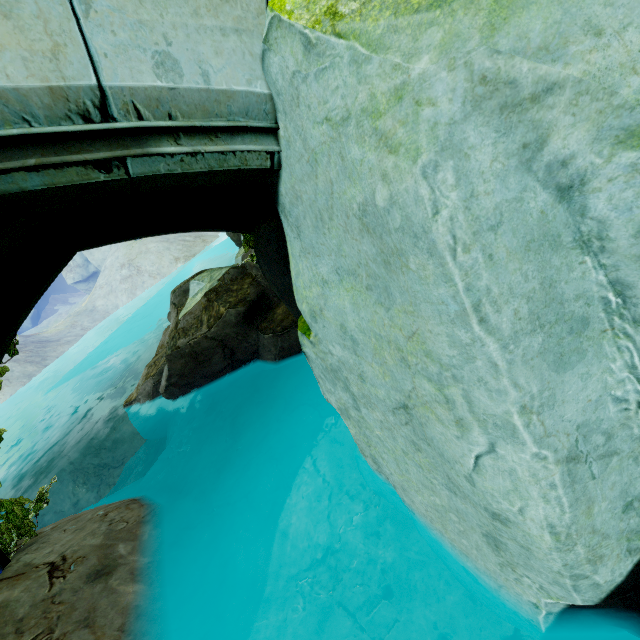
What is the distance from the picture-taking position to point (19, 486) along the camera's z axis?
883 inches

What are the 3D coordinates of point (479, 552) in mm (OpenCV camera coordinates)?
(1189, 1733, 2385)

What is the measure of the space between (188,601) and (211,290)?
599 cm

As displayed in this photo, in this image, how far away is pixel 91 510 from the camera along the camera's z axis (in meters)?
5.86

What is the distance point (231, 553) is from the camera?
14.3 ft

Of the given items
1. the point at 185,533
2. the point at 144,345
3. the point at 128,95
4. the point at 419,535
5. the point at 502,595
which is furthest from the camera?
the point at 144,345

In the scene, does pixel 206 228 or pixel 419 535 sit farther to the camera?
pixel 206 228

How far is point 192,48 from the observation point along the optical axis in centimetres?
135

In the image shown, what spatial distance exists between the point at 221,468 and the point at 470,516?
484 centimetres

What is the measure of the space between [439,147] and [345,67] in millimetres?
479

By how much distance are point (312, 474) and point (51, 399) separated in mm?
33540

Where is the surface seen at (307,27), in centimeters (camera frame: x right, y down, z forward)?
(-5, -109, 119)

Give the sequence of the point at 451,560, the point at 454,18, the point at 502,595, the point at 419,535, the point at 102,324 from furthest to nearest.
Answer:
the point at 102,324, the point at 419,535, the point at 451,560, the point at 502,595, the point at 454,18

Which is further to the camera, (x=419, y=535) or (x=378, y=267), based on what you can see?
(x=419, y=535)

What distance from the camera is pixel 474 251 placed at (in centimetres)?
115

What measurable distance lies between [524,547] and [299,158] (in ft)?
7.98

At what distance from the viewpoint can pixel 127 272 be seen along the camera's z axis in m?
46.7

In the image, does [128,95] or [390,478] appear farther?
[390,478]

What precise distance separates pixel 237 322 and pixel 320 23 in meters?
6.29

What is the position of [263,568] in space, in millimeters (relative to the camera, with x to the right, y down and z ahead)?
(-728, 3200, 4121)

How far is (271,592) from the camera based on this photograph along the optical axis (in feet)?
12.7

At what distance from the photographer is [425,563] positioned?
3.41 meters

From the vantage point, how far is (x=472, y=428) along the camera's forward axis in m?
1.54
